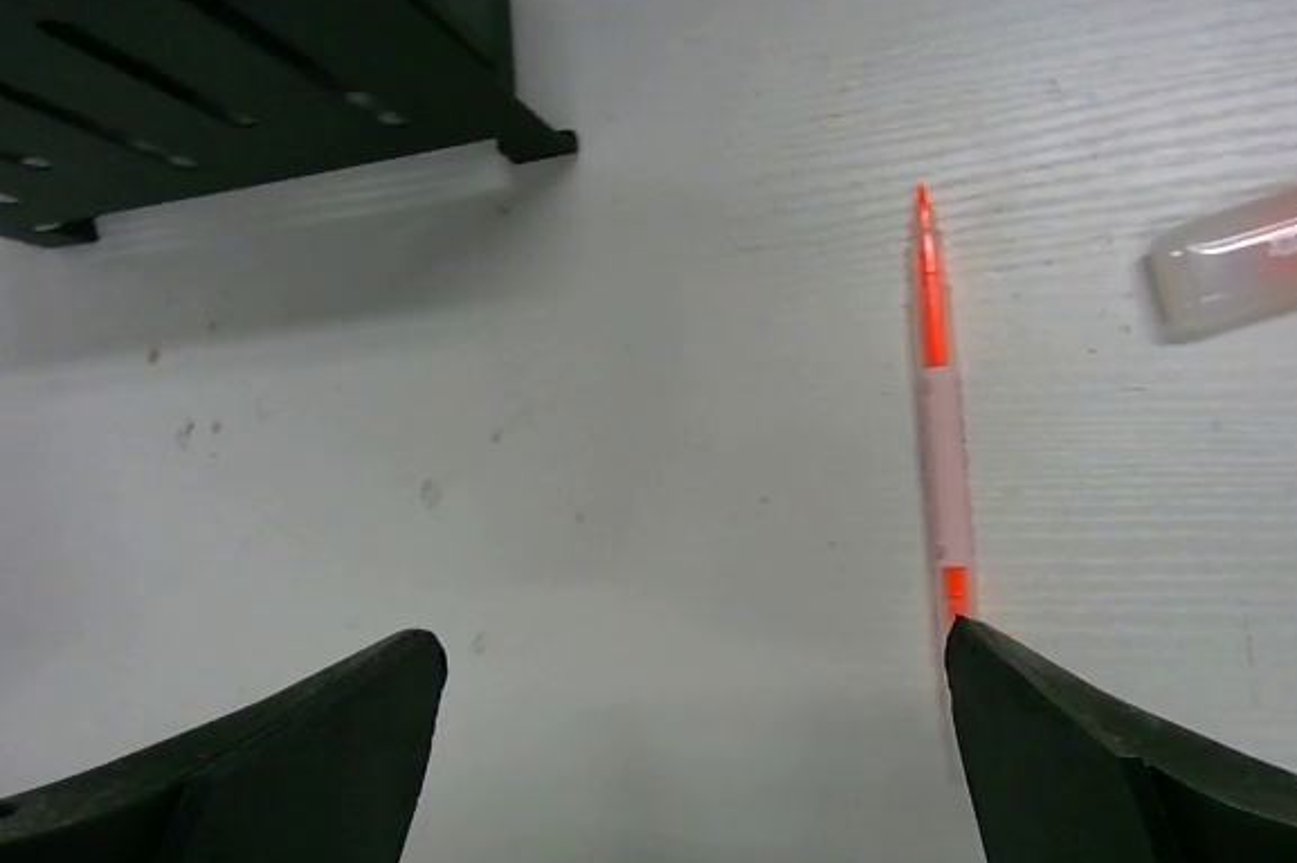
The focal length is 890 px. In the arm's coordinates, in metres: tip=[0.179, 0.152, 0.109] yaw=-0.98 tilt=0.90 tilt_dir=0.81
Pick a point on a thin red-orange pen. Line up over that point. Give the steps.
Thin red-orange pen: pixel (940, 398)
Going straight down, the gripper lands at: (793, 602)
Offset right in the image ≈ 0.038 m
Offset up in the image ≈ 0.050 m
Image right, in the arm's axes = (cos(yaw), sin(yaw)) = (cos(-0.98), sin(-0.98)) = (0.557, -0.830)
Image up, in the arm's axes = (-sin(yaw), cos(yaw)) = (0.830, 0.557)
Move = offset right * image right + offset up * image up = 0.038 * (0.557, -0.830) + 0.050 * (0.830, 0.557) = (0.063, -0.004) m
Goal = tip + move = (0.179, 0.152) + (0.063, -0.004) = (0.242, 0.148) m
Distance to move = sqrt(0.063^2 + (-0.004)^2) = 0.063 m
Lined up already (within 0.02 m)? 0.063 >= 0.02, so no
